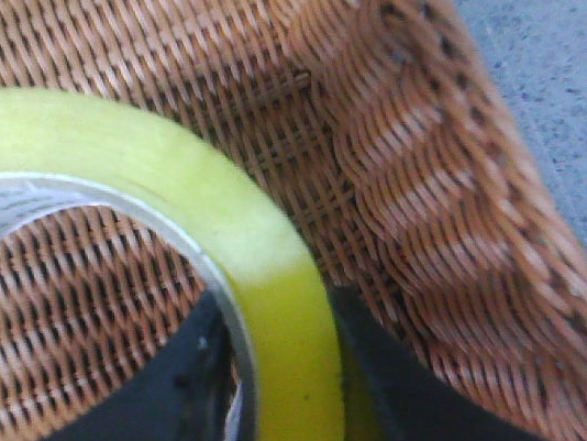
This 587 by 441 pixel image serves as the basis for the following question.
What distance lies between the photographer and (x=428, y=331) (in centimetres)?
18.5

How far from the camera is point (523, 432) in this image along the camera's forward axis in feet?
0.209

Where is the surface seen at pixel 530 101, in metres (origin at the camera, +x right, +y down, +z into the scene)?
(0.089, -0.045, 0.207)

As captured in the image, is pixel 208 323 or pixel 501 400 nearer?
pixel 208 323

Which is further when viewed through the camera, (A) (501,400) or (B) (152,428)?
(A) (501,400)

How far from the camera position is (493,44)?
210 millimetres

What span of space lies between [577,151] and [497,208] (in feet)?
0.283

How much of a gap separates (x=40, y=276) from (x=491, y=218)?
0.157 m

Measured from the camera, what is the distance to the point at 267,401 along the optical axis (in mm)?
101

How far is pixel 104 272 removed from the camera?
197 millimetres

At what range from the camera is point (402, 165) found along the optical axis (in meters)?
0.169

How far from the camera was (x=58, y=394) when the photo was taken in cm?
19.4

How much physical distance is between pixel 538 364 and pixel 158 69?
160mm

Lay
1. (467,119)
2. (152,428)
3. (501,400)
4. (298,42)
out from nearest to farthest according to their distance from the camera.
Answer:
(152,428) < (467,119) < (501,400) < (298,42)

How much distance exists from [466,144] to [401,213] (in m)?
0.038

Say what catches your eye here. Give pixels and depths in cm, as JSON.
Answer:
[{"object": "tape", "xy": [255, 256], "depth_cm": 10.3}]

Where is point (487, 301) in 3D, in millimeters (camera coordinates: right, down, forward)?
(55, 23, 157)

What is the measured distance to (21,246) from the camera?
0.200 m
